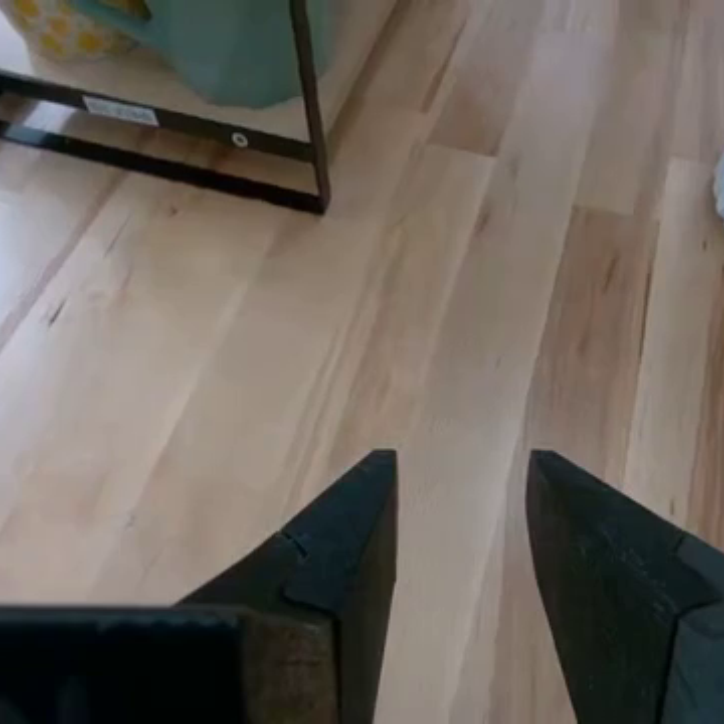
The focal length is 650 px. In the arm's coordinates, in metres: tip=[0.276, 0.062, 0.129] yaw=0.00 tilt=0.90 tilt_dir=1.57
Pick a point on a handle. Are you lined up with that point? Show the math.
Handle: pixel (147, 39)
Spot straight below the gripper: (442, 632)
Gap right in the picture ~ -0.123 m
Gap up in the picture ~ 0.221 m
Picture right, in the arm's axes = (cos(yaw), sin(yaw)) = (cos(0.00), sin(0.00)) = (1.000, 0.000)
Picture up, in the arm's axes = (-sin(yaw), cos(yaw)) = (0.000, 1.000)
Move = gap right * picture right + gap up * picture up = -0.123 * (1.000, 0.000) + 0.221 * (0.000, 1.000) = (-0.123, 0.221) m
Goal = tip + move = (0.276, 0.062) + (-0.123, 0.221) = (0.153, 0.283) m
Length of the move = sqrt((-0.123)**2 + 0.221**2) = 0.253 m
Lined up (within 0.02 m)? 0.253 >= 0.02, so no
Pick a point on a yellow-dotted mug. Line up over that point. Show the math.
Yellow-dotted mug: pixel (67, 37)
Spot straight below the gripper: (442, 632)
Gap right in the picture ~ -0.167 m
Gap up in the picture ~ 0.240 m
Picture right, in the arm's axes = (cos(yaw), sin(yaw)) = (cos(0.00), sin(0.00)) = (1.000, 0.000)
Picture up, in the arm's axes = (-sin(yaw), cos(yaw)) = (0.000, 1.000)
Move = gap right * picture right + gap up * picture up = -0.167 * (1.000, 0.000) + 0.240 * (0.000, 1.000) = (-0.167, 0.240) m
Goal = tip + move = (0.276, 0.062) + (-0.167, 0.240) = (0.109, 0.302) m
Length of the move = sqrt((-0.167)**2 + 0.240**2) = 0.292 m
Lined up to begin with (within 0.02 m)? 0.292 >= 0.02, so no
